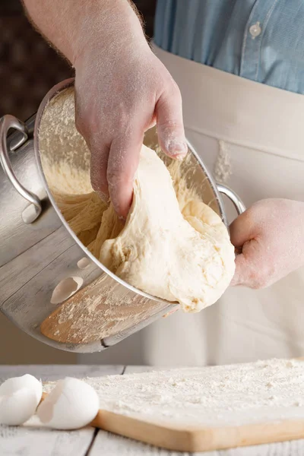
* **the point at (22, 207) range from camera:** 0.825 meters
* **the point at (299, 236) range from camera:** 1.043 meters
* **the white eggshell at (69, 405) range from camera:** 0.787 meters
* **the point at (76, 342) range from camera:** 0.893 meters
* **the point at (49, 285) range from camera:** 0.835 meters
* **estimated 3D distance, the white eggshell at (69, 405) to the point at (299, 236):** 0.369 meters
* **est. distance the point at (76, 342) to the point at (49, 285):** 0.084 meters
